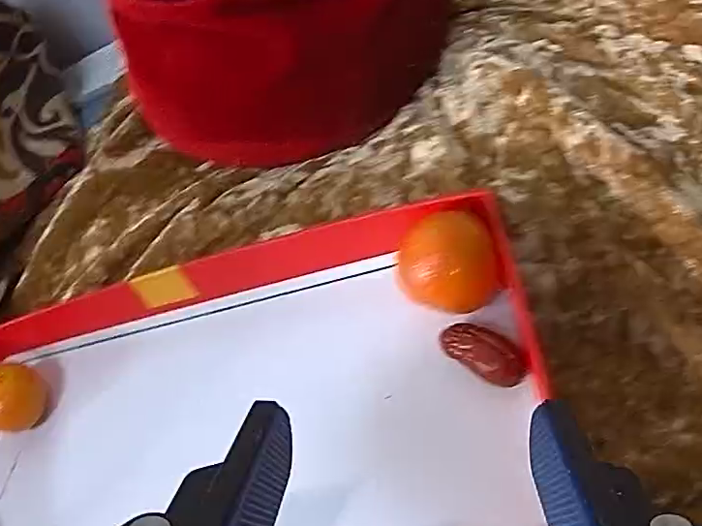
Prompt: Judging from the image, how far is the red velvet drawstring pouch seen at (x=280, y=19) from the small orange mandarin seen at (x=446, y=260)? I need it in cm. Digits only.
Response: 11.7

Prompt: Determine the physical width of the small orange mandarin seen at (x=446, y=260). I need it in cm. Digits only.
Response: 3.2

